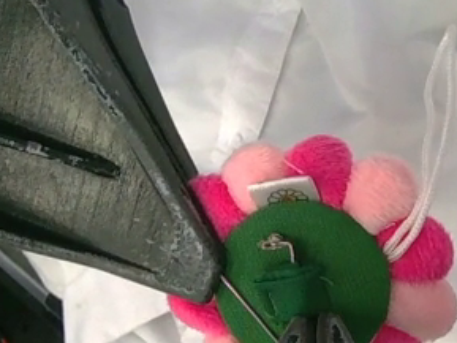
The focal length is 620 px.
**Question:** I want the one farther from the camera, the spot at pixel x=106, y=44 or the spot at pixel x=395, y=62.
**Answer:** The spot at pixel x=395, y=62

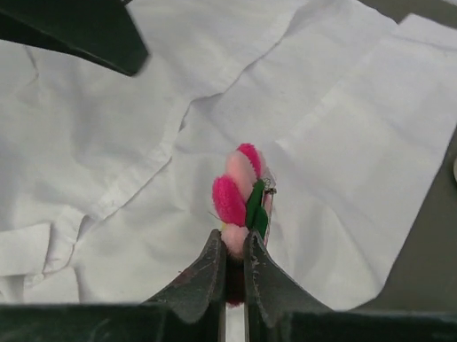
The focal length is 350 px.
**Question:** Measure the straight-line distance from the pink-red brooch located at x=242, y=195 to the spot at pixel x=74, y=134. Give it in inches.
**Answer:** About 13 inches

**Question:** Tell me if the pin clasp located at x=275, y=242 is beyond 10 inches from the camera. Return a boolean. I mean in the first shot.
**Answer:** False

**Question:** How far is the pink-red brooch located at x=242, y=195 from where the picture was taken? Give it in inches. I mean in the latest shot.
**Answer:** About 5 inches

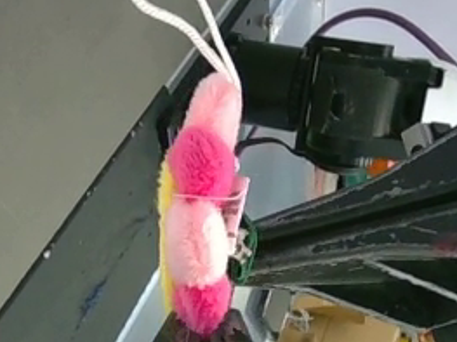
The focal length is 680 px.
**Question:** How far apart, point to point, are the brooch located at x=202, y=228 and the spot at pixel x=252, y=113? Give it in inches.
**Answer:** About 15 inches

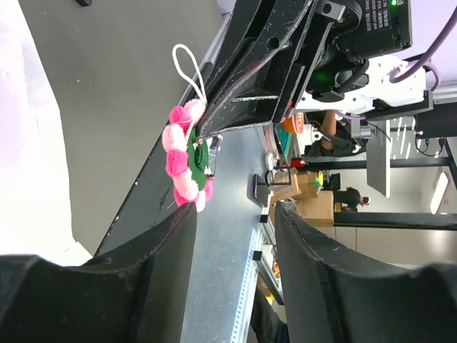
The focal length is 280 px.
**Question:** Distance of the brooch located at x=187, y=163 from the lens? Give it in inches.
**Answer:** About 6 inches

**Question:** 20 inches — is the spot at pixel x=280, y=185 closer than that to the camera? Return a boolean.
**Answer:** False

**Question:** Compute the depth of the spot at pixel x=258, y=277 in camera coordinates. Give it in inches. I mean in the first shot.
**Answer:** About 6 inches

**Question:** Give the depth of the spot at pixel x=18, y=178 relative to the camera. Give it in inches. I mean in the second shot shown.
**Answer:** About 15 inches

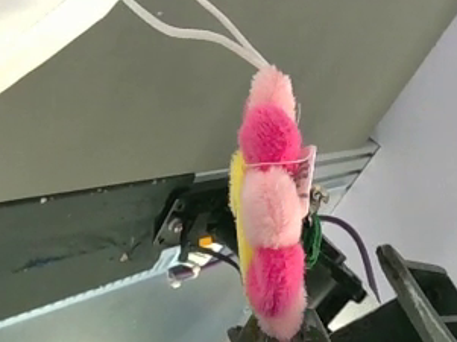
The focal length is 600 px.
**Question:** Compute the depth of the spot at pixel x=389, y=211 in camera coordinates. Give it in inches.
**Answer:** About 32 inches

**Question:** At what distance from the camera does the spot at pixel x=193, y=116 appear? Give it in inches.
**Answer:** About 18 inches

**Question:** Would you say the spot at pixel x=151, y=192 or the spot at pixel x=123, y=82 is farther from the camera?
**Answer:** The spot at pixel x=151, y=192

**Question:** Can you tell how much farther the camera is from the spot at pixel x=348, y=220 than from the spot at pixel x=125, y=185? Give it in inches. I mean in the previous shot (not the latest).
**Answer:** About 146 inches

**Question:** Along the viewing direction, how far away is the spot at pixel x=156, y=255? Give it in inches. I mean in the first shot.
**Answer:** About 6 inches

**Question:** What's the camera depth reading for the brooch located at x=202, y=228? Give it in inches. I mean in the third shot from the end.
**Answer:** About 5 inches

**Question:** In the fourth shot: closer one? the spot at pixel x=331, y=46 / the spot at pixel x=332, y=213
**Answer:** The spot at pixel x=331, y=46

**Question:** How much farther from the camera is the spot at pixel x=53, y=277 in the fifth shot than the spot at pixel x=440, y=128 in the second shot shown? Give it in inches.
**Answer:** 3 inches

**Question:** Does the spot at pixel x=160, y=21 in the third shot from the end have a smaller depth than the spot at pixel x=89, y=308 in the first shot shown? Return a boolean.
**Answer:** False

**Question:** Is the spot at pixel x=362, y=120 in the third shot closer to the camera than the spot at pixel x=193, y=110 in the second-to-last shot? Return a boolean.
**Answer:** False

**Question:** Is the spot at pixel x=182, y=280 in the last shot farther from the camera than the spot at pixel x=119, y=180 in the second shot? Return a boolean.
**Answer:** True

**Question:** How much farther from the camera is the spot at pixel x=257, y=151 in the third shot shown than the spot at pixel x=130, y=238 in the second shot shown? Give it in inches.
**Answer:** 14 inches

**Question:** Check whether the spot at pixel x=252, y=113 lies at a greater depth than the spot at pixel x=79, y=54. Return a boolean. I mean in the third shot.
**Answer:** True

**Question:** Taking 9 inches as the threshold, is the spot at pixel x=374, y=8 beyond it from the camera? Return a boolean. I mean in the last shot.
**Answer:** True

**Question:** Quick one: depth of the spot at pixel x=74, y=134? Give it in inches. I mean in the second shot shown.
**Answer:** About 16 inches

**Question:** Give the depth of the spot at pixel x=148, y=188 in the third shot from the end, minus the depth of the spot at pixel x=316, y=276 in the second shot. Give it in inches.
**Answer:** 6 inches

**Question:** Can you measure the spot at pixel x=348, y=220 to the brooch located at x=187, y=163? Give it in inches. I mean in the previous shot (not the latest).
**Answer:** About 170 inches

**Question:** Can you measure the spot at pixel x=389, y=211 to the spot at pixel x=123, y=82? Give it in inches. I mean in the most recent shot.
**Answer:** About 21 inches

